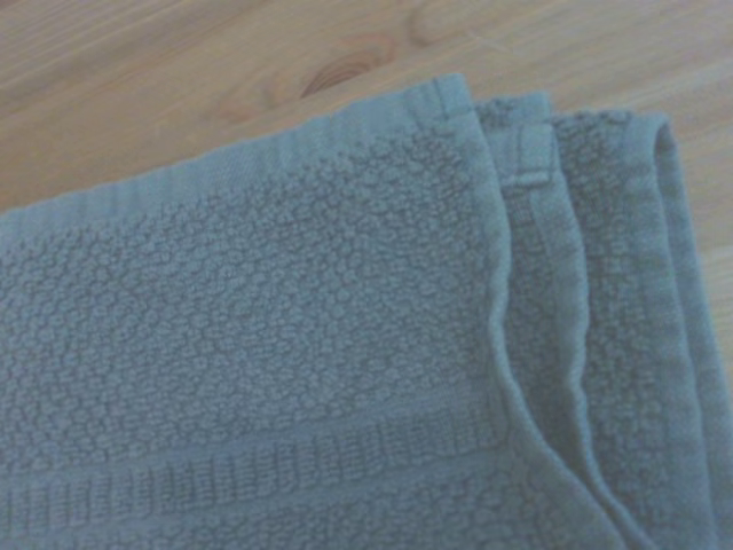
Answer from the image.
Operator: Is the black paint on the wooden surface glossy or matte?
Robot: The wooden surface isn't painted black; it is light brown with its grain showing.
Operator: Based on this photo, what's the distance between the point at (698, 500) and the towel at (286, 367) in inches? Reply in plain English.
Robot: The estimated distance from the towel at (286, 367) to the point at (698, 500) is 4.3 inches.
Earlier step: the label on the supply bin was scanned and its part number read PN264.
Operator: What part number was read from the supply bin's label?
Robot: The part number on the supply bin's label was PN264.
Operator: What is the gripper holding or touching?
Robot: Nothing visible; no gripper is in view
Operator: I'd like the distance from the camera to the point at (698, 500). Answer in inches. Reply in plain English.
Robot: Relative to the camera, the point at (698, 500) sits at a depth of 6.4 inches.
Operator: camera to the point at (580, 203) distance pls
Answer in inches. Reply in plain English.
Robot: The estimated depth of the point at (580, 203) from the camera is 7.5 inches.
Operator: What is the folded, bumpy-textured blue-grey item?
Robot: A towel
